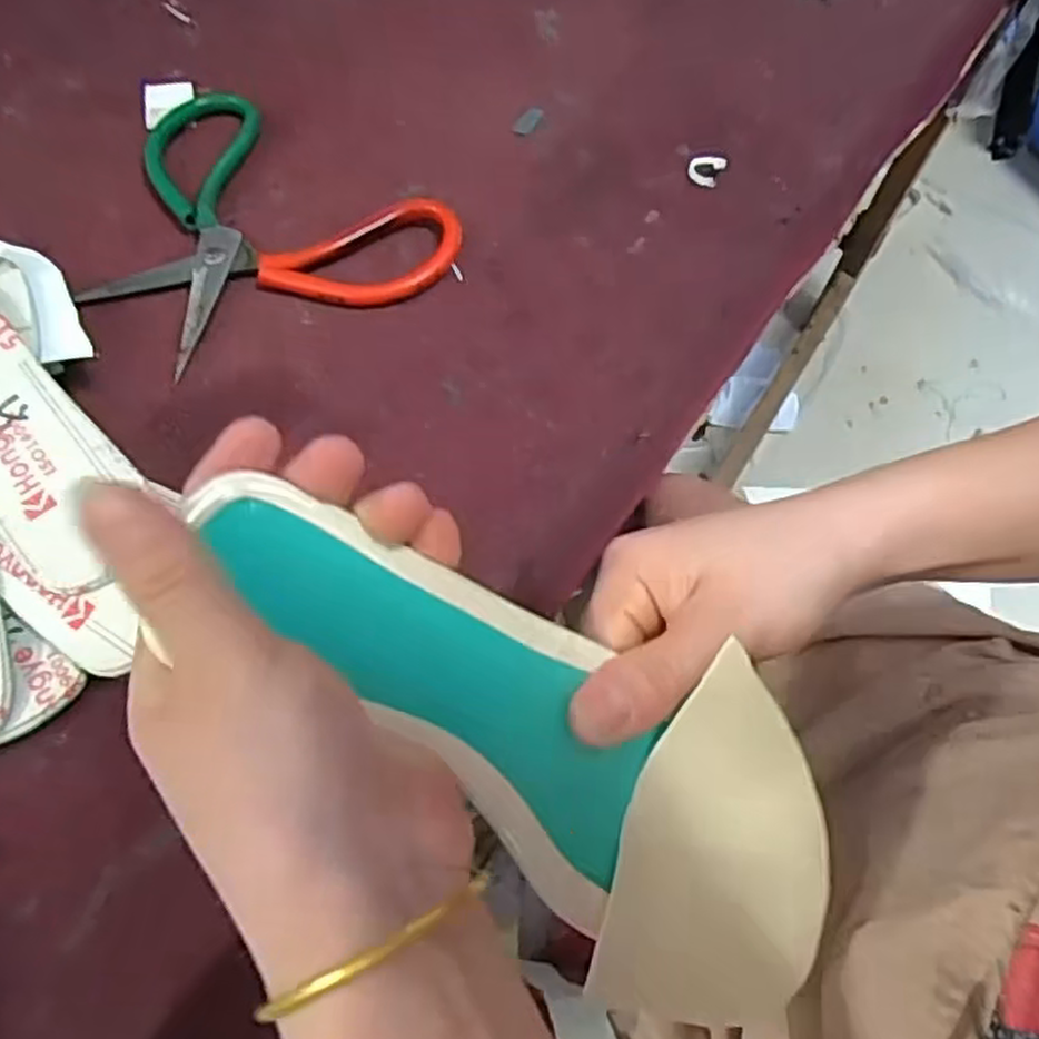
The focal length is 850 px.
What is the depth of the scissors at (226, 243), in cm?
43.5
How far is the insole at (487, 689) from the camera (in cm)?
24.8
